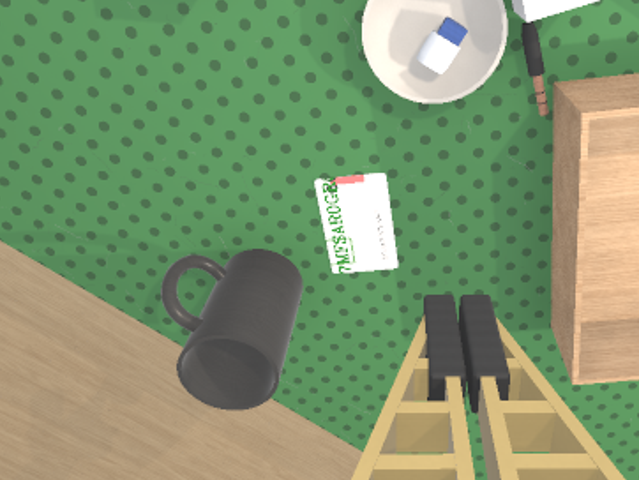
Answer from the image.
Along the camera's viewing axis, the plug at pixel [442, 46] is 32.3 centimeters out.
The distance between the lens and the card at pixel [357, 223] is 42.3 centimeters.
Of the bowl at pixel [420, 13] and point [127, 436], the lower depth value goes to the bowl at pixel [420, 13].
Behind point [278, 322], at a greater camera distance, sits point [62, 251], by 7.8 centimeters.
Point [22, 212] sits 45.8 centimeters from the camera.
